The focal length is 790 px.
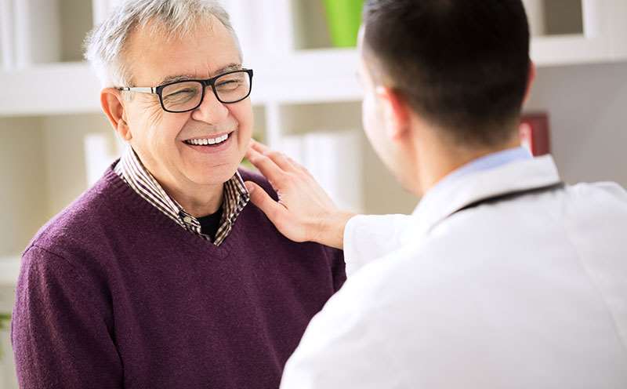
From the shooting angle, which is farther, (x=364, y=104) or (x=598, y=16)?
(x=598, y=16)

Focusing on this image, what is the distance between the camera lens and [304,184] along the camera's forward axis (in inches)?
64.7

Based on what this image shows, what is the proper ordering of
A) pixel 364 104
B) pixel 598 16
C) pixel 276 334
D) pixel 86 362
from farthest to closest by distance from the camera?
pixel 598 16, pixel 276 334, pixel 86 362, pixel 364 104

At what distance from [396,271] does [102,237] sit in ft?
2.28

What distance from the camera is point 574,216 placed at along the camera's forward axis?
94cm

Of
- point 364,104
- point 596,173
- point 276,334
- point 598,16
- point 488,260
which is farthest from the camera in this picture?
point 596,173

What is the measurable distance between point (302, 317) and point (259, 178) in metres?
0.31

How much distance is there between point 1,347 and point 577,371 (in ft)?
7.04

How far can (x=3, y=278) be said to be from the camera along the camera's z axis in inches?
91.3

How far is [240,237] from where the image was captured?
1582mm

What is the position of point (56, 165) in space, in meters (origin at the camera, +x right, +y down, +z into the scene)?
(-0.85, -0.10, 2.63)

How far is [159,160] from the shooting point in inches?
58.2

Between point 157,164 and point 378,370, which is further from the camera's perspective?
point 157,164

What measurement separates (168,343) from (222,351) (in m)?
0.10

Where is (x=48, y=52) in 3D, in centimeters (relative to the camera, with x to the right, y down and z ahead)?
(-82, -44, 247)

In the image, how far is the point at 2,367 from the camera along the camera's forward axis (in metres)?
2.53

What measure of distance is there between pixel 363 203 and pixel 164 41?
3.89 ft

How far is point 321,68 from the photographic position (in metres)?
2.15

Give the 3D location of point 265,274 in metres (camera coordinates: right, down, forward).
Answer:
(-0.10, 0.16, 1.60)

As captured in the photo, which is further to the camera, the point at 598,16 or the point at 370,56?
the point at 598,16

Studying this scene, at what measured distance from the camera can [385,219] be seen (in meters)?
1.52

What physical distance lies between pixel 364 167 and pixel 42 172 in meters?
1.06

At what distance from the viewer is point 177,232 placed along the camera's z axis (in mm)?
1491
